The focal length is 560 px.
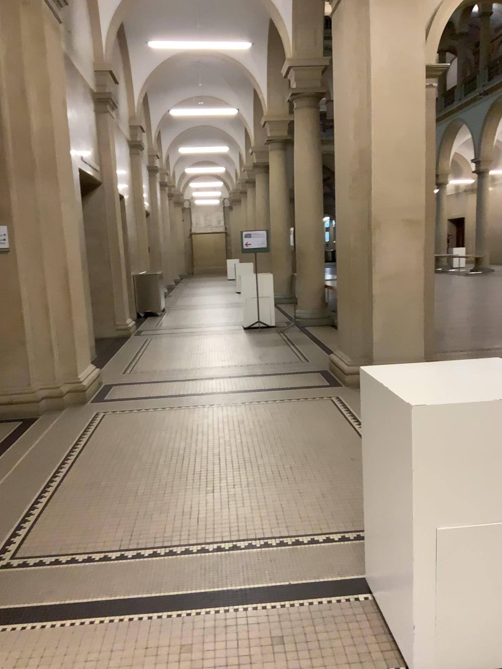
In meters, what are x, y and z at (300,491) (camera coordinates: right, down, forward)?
(0.30, 0.98, 3.45)

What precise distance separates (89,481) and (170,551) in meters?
1.14

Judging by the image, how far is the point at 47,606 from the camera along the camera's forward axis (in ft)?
7.99

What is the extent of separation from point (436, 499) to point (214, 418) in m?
3.28

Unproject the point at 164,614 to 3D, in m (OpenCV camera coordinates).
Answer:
(-0.37, 1.18, 2.34)

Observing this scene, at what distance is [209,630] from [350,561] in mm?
783

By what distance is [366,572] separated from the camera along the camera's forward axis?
2371 mm

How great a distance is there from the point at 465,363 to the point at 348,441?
2132 mm

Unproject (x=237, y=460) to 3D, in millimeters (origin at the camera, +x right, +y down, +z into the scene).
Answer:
(-100, 908, 3980)

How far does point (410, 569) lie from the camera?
6.13 ft

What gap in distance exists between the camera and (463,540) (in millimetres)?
1853

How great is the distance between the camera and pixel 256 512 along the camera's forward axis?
10.5 feet

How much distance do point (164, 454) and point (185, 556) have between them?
4.69 ft

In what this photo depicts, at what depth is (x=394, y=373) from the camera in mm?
2176

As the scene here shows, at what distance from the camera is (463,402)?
1787mm

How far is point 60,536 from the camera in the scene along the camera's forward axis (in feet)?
9.95

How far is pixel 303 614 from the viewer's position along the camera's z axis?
2297 mm
